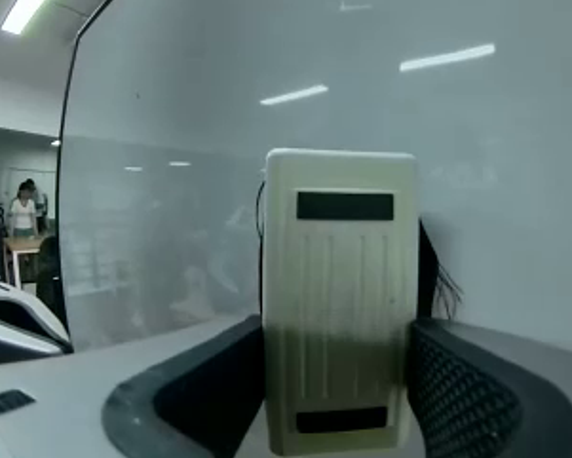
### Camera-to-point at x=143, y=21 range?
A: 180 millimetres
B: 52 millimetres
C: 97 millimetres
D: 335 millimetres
D

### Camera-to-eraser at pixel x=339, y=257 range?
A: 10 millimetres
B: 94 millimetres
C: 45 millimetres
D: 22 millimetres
B

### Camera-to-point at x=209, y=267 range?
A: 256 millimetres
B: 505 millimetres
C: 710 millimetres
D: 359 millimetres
A

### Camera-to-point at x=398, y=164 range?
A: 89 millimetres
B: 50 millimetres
A

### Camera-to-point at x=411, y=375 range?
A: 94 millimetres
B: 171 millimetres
A

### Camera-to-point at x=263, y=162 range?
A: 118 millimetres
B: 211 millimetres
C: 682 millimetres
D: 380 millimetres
B

